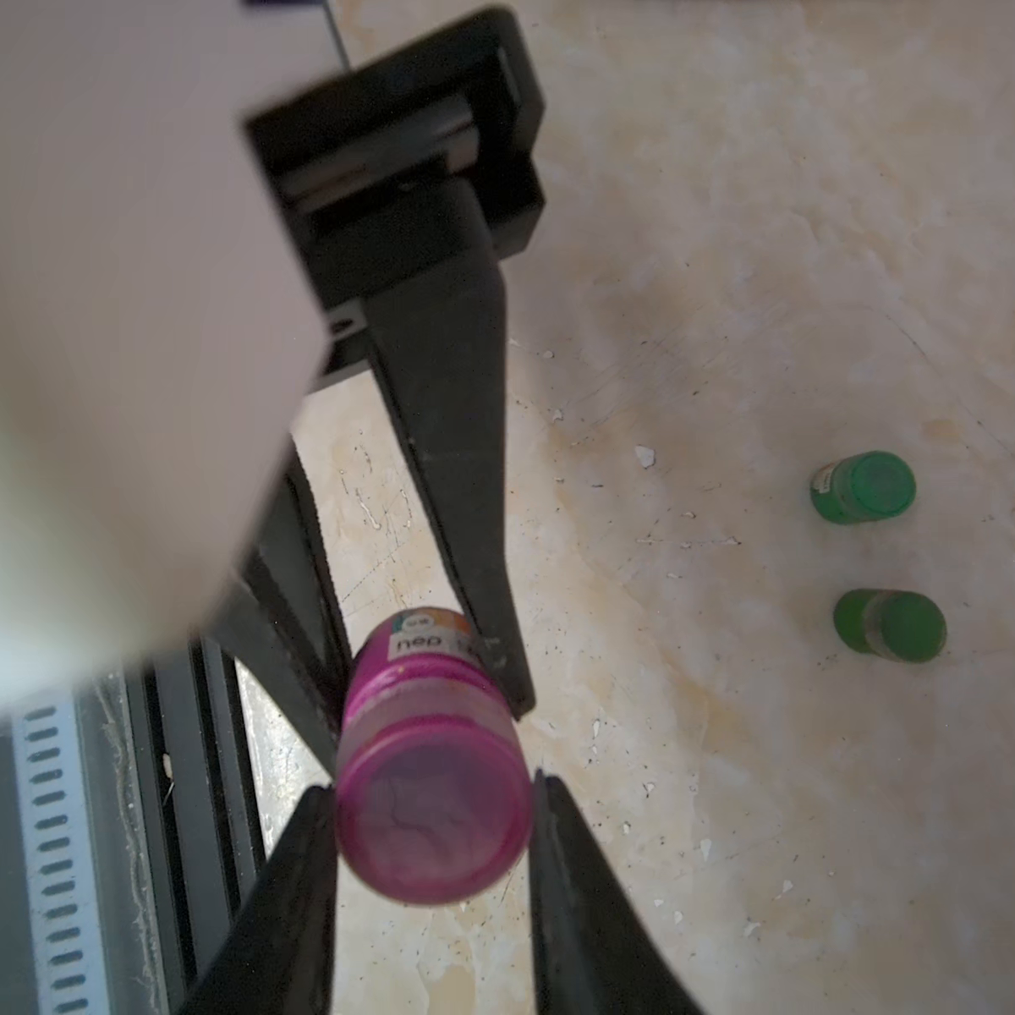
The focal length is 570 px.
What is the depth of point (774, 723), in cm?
30.8
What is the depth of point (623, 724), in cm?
31.2
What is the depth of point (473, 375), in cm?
8.2
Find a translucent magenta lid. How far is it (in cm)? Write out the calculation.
Position in the image: (432, 816)
Edge pixels: (434, 716), (434, 903)
Apparent size = 903 − 716 = 187 px
Physical size ≈ 3.1 cm
Depth = focal length × physical size ÷ apparent size = 570 × 3.1 ÷ 187 = 9.4 cm
